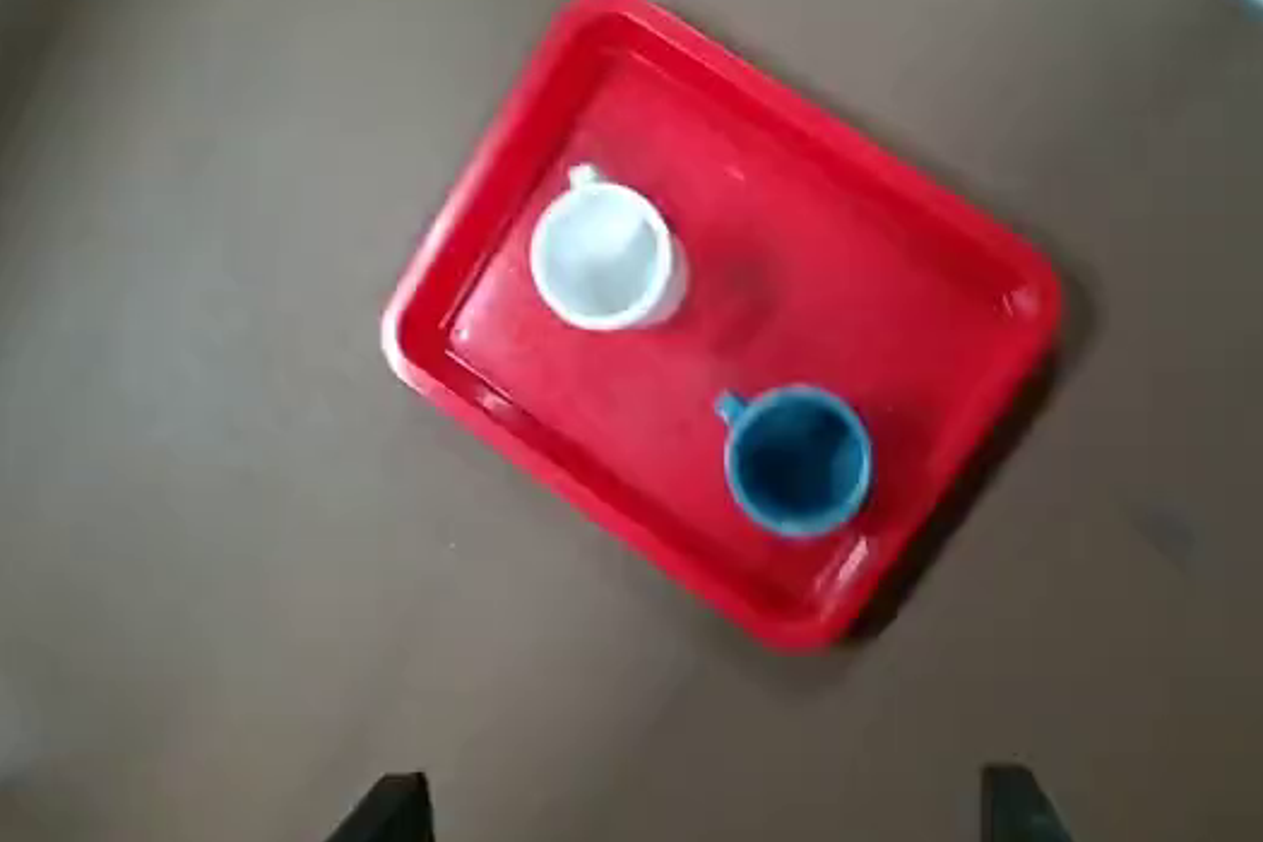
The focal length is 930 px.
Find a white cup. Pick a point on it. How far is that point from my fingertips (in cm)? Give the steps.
Where the fingertips would meet: pixel (714, 775), depth ≈ 15.6 cm
White cup: pixel (602, 263), depth ≈ 50.8 cm
Ahead = object depth - fingertip depth = 50.8 - 15.6 = 35.2 cm
Right of the fingertips ≈ -8.0 cm
Down from the fingertips ≈ -15.6 cm
Distance = √(ahead² + right² + down²) = √(35.2² + (-8.0)² + (-15.6)²) = 39.3 cm
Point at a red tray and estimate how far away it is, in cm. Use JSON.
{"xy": [944, 265], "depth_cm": 53.4}
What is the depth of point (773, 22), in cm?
54.3
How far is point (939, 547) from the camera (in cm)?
54.6
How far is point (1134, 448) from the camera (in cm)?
52.5
